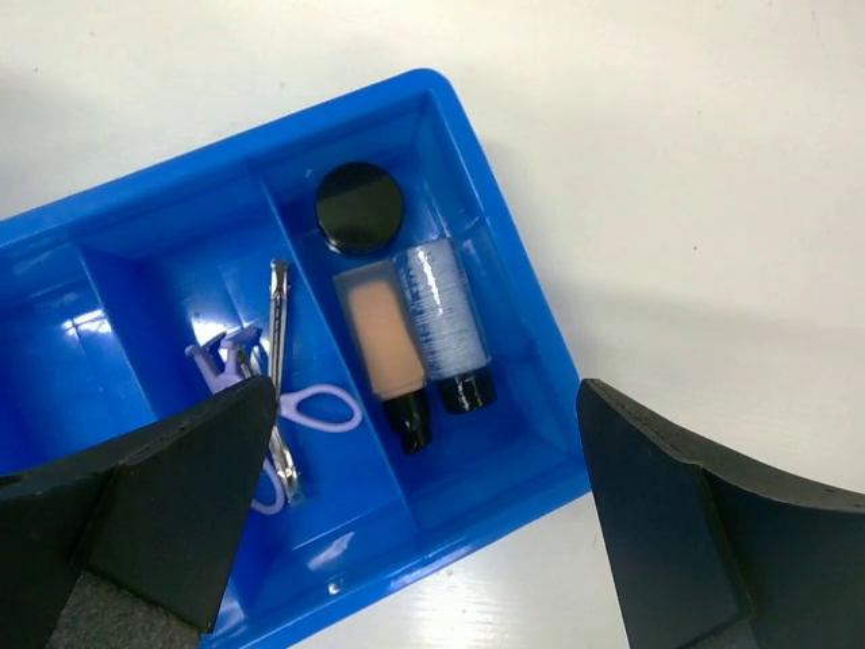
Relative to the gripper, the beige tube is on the left.
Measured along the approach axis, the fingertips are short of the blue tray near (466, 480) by 4 centimeters.
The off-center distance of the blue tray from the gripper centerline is 2 centimeters to the right.
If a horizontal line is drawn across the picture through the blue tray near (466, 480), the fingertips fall above it.
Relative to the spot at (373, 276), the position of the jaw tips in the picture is lower.
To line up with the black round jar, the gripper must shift left.
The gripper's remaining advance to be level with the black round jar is 13 centimeters.
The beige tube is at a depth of 27 centimeters.
